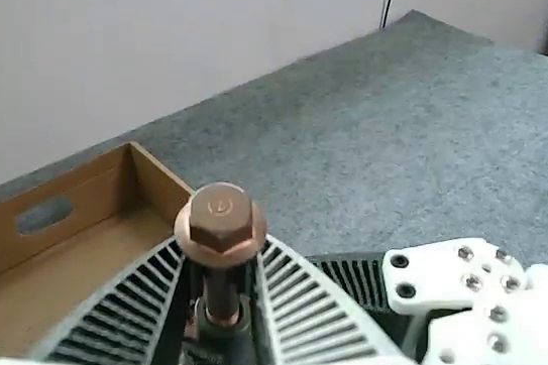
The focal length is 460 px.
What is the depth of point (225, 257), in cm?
10.5
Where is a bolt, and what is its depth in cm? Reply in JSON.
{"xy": [222, 208], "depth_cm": 10.8}
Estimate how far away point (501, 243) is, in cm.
35.7
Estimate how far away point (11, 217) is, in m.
0.35
